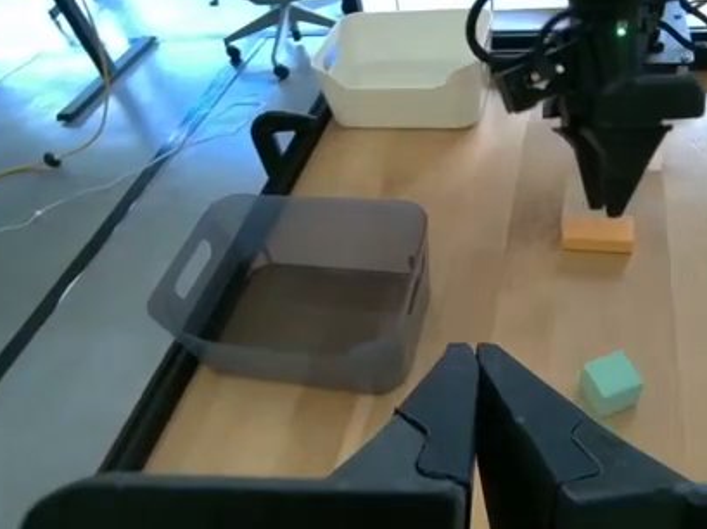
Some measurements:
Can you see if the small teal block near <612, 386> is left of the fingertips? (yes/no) no
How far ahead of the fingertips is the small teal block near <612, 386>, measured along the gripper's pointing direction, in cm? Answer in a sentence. The along-axis distance from the fingertips to the small teal block near <612, 386> works out to 23.6 cm.
